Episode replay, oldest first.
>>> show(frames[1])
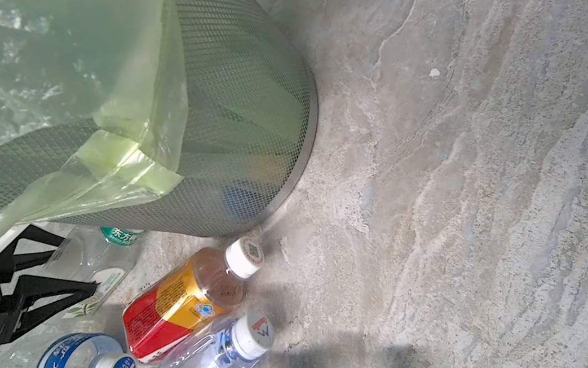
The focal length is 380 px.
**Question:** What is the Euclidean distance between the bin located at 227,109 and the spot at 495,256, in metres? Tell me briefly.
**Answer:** It's about 0.209 m.

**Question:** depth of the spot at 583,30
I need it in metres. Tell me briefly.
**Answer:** It's roughly 0.257 m from the lens.

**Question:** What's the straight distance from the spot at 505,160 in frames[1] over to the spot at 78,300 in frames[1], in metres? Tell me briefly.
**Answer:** approx 0.455 m

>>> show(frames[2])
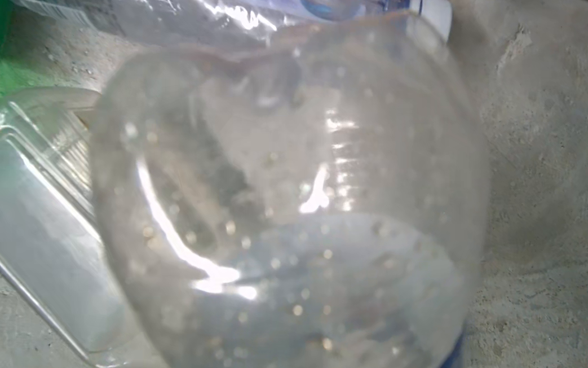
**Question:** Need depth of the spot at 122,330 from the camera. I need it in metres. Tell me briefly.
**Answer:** 0.155 m from the camera.

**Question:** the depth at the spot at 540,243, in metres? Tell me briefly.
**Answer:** The depth is 0.192 m.

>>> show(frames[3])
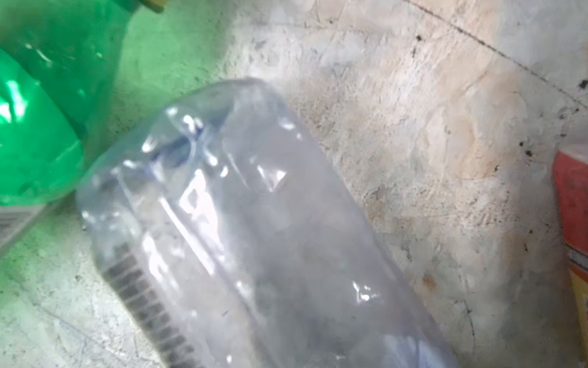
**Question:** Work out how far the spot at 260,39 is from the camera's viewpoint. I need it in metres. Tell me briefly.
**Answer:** About 0.113 m from the camera.

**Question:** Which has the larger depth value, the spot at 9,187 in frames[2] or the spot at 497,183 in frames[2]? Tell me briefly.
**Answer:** The spot at 497,183 in frames[2] is deeper.

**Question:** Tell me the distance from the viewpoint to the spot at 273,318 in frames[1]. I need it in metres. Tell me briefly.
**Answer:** Approximately 0.340 m.

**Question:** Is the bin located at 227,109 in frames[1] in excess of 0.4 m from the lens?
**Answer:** no

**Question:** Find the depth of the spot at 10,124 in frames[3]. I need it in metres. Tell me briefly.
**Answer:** The camera is 0.081 m from the spot at 10,124 in frames[3].

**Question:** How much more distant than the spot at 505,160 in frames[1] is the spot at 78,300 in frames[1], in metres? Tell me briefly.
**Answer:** By about 0.184 m.

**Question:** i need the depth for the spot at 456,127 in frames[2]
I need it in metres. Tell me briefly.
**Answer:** 0.183 m.

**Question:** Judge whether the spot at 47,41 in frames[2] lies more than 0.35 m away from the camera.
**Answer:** no

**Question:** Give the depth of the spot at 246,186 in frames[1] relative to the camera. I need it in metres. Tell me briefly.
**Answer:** It's roughly 0.310 m from the lens.

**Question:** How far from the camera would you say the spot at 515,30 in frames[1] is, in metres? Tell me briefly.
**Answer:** The spot at 515,30 in frames[1] sits about 0.283 m away.

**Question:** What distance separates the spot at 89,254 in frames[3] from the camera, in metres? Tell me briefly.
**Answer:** The depth is 0.128 m.

